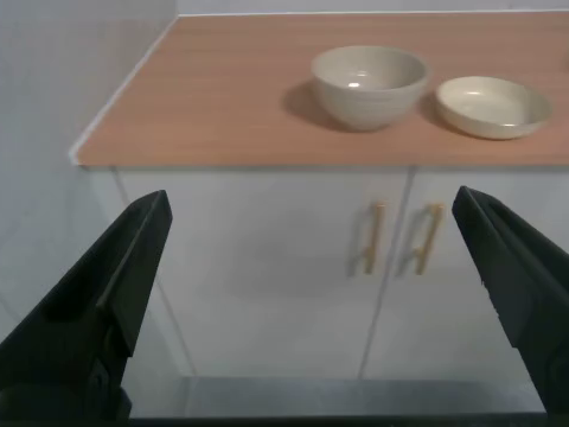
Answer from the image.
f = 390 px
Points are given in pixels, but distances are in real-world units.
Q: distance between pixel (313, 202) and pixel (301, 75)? about 0.229 m
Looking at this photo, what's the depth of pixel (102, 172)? about 0.458 m
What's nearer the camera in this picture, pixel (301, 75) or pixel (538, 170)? pixel (538, 170)
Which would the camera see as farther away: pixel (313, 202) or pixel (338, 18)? pixel (338, 18)
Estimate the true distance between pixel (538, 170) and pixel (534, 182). about 0.025 m
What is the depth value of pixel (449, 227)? about 0.511 m
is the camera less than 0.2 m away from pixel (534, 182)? no
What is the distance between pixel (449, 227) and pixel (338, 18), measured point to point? about 0.526 m
